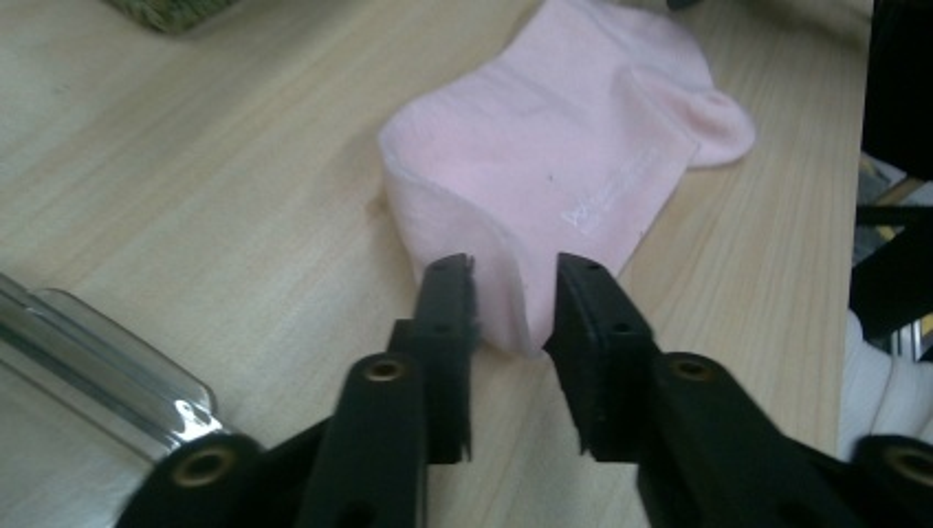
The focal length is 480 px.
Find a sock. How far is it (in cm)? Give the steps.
Pixel: (573, 144)
Opposite edges: (471, 73), (636, 244)
Apparent span = sqrt((636 - 471)**2 + (244 - 73)**2) = 238 px
Real span ~ 7.8 cm
Distance from the camera = focal length * real span / apparent span = 480 * 7.8 / 238 = 15.7 cm
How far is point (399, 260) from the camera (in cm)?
12.7
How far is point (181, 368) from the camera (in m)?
0.10
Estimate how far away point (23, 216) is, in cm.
10.6
